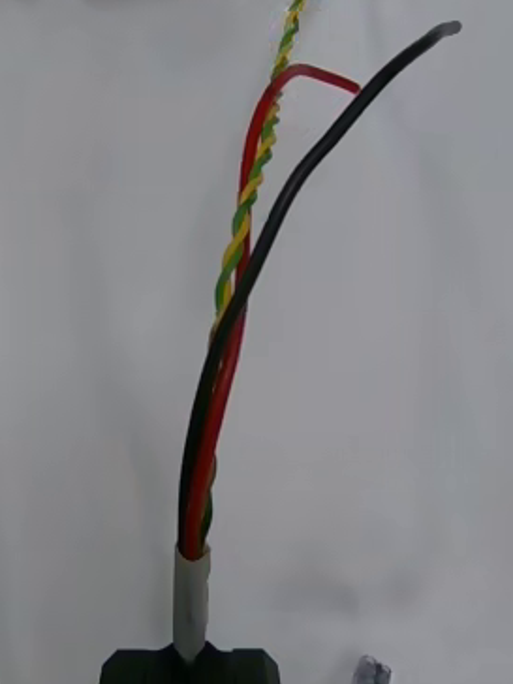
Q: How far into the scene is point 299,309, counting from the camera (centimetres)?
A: 16.4 centimetres.
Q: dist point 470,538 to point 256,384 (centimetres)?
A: 6.2 centimetres.
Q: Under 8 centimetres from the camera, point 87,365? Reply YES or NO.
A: NO.
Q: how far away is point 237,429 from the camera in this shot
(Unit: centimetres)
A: 17.0 centimetres.
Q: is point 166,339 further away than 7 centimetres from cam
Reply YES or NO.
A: YES.
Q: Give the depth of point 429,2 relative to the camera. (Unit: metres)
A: 0.150 metres.
